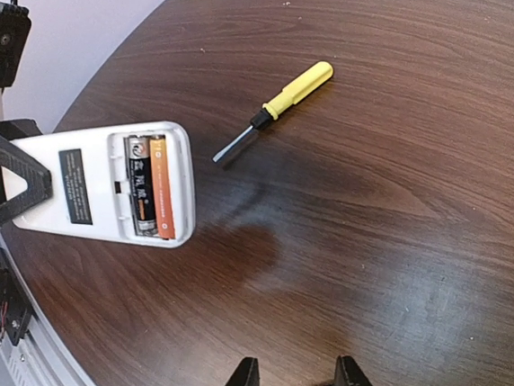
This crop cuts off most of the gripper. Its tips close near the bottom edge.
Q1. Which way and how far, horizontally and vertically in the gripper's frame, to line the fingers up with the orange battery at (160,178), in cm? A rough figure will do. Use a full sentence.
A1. The sideways and vertical offset from the gripper's axis to the orange battery at (160,178) is 6 cm to the left and 5 cm up.

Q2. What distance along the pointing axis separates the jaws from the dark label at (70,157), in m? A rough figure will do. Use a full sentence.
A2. The dark label at (70,157) lies ahead of the gripper tips, along the gripper axis, by 0.05 m.

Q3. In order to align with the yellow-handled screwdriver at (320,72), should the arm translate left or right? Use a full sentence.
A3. To reach the yellow-handled screwdriver at (320,72), the hand has to go right.

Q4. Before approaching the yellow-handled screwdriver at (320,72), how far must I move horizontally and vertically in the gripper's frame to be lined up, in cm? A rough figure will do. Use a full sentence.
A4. In the gripper's own frame, pointing the fingers straight at the yellow-handled screwdriver at (320,72) calls for a shift of 3 cm to the right and 10 cm up.

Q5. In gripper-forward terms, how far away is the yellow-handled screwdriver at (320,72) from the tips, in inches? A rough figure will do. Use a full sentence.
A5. Moving straight along its axis, the tool tip reaches the level of the yellow-handled screwdriver at (320,72) after 10 in.

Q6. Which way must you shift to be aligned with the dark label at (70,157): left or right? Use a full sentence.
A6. With the gripper as reference, the dark label at (70,157) sits to the left.

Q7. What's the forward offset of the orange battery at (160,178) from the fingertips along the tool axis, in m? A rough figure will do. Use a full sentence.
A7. Ignoring sideways offset, the orange battery at (160,178) is ahead of the fingertips along the gripper's pointing direction by 0.05 m.

